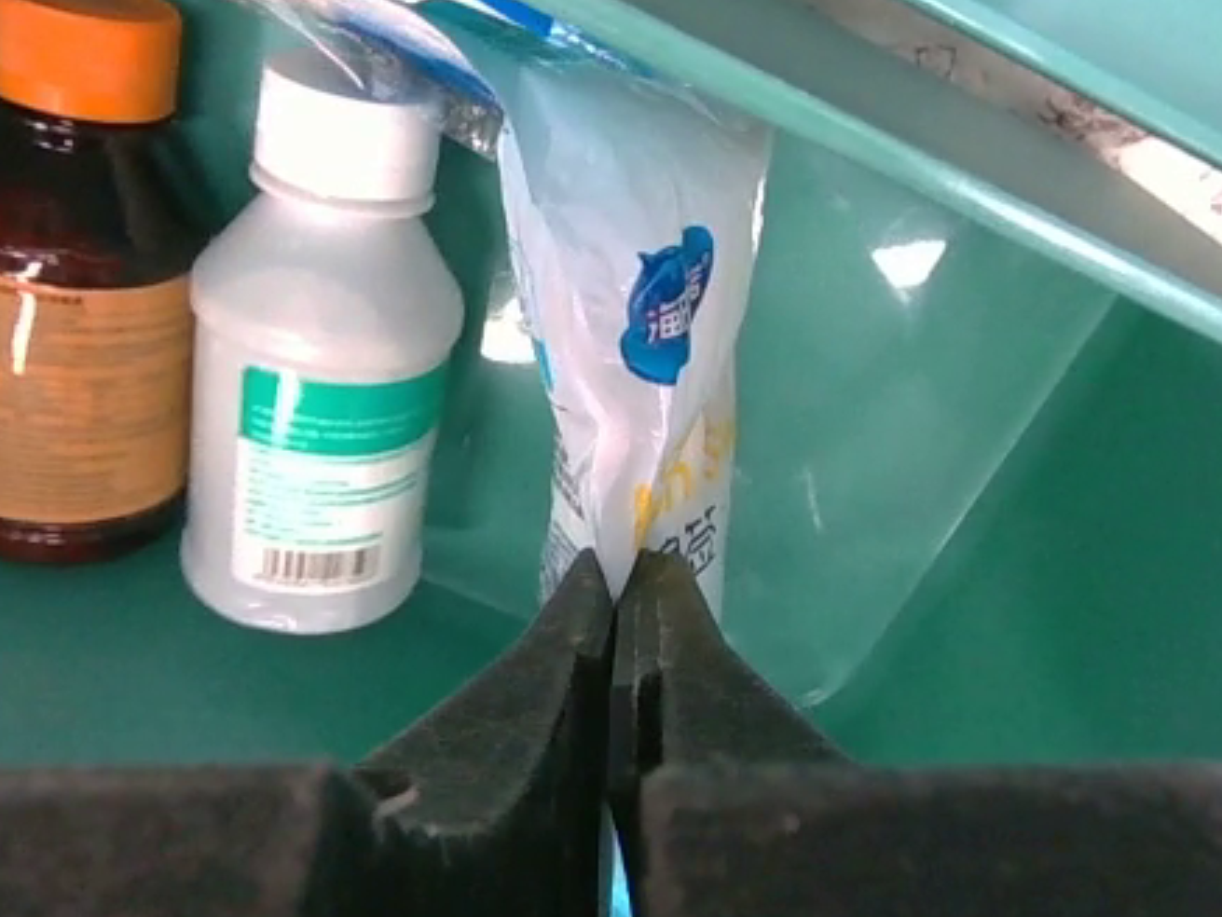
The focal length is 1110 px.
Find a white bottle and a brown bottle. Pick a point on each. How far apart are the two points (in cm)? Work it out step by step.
White bottle: at (328, 303), depth ≈ 17.7 cm
Brown bottle: at (62, 244), depth ≈ 17.8 cm
Offset across the image ≈ 4.5 cm
Depth offset = 17.8 − 17.7 = 0.1 cm
Distance = √(offset across the image² + depth offset²) = √(4.5² + 0.1²) = 4.5 cm
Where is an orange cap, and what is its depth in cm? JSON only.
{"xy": [74, 43], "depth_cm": 16.8}
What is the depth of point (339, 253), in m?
0.177
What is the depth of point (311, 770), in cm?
3.5
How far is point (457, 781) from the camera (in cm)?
7.4
